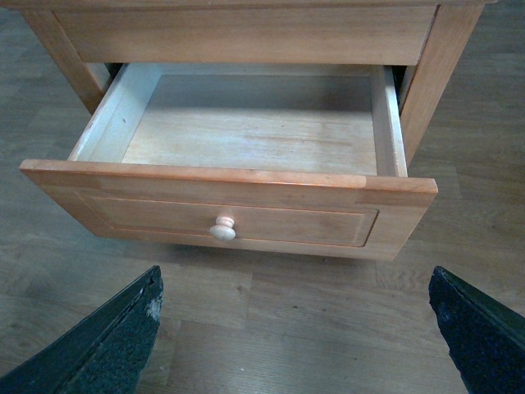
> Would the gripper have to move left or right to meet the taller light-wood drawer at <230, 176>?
left
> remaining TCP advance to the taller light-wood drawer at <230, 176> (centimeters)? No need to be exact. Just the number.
17
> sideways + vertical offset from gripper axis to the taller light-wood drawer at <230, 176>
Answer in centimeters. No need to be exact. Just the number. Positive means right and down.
[-4, 5]
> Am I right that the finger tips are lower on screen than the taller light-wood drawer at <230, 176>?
yes
